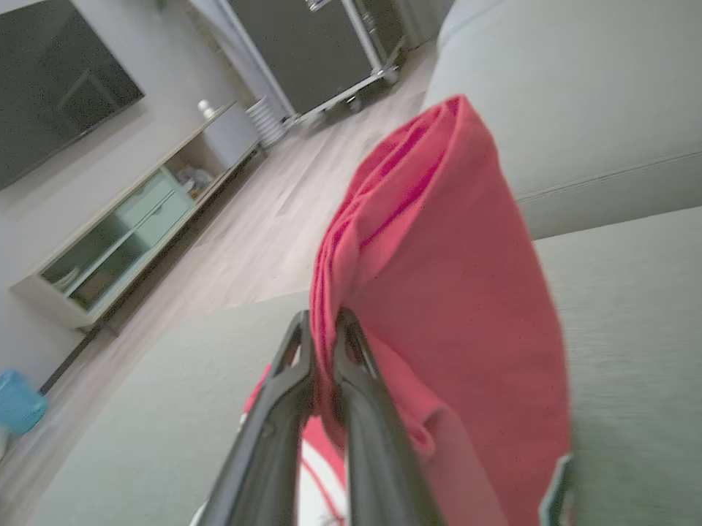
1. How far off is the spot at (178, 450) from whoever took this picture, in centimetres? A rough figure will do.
Close to 35 cm.
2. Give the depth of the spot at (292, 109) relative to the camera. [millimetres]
Roughly 2637 mm from the viewpoint.
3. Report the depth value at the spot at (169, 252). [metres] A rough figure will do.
I'd estimate 2.45 m.
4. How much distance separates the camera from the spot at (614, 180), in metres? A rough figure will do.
Around 0.42 m.
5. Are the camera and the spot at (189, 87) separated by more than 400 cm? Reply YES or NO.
NO
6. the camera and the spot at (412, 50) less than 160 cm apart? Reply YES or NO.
NO
